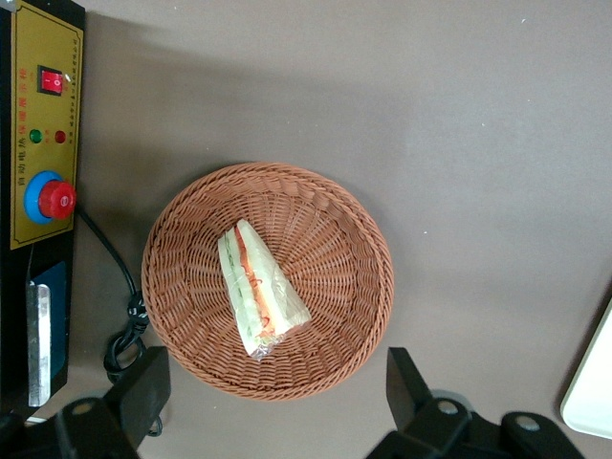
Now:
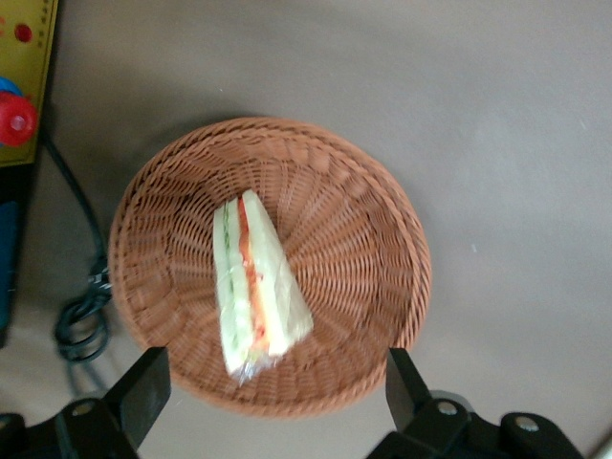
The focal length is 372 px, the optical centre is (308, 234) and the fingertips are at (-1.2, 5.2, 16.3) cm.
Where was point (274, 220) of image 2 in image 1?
[265, 239]
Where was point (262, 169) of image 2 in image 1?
[248, 202]
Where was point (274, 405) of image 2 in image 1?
[292, 389]
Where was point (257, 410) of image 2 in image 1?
[278, 396]
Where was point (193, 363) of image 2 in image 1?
[222, 365]
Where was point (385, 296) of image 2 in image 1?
[363, 282]
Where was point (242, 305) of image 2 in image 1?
[249, 303]
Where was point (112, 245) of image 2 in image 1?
[144, 280]
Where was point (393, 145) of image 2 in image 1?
[345, 165]
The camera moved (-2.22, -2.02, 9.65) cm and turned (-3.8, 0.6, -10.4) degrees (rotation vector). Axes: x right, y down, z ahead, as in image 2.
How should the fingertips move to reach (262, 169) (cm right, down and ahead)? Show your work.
Same point in image 1: (248, 202)
Lens distortion: small
Corrected for the turn = (248, 202) rotated by (3.8, -0.6, 10.4) degrees = (253, 166)
Parallax in x = 253 - 262 = -9 px, too small to triangulate
Depth ≈ 34.6 cm
Right of the camera = (x - centre x) · depth / focal length = (262 - 308) · 34.6 / 372 = -4.3 cm
Down from the camera = (y - centre y) · depth / focal length = (169 - 234) · 34.6 / 372 = -6.0 cm
Offset = (right, down, depth) - fingertips = (-4.3, -6.0, 34.6) - (-1.2, 5.2, 16.3) = (-3.1, -11.2, 18.3) cm
Between the fingers? no
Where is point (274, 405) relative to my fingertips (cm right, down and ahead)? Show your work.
Same point in image 1: (292, 389)
Lens distortion: small
Corrected for the turn = (292, 389) rotated by (3.8, -0.6, 10.4) degrees = (264, 355)
Parallax in y = 355 - 405 = -50 px
Pixels from centre = 355 - 234 = 121 px
Depth = (focal length · move down - pixels from centre · move ahead) / parallax = (372 · (-2.02) - 121 · 9.65) / (-50) = (-751.44 - 1167.65) / (-50) = -1919.09 / (-50) = 38.4 cm
Right of the camera = (x - centre x) · depth / focal length = (274 - 308) · 38.4 / 372 = -3.5 cm
Down from the camera = (y - centre y) · depth / focal length = (405 - 234) · 38.4 / 372 = 17.7 cm
Offset = (right, down, depth) - fingertips = (-3.5, 17.7, 38.4) - (-1.2, 5.2, 16.3) = (-2.3, 12.5, 22.1) cm
Between the fingers? no
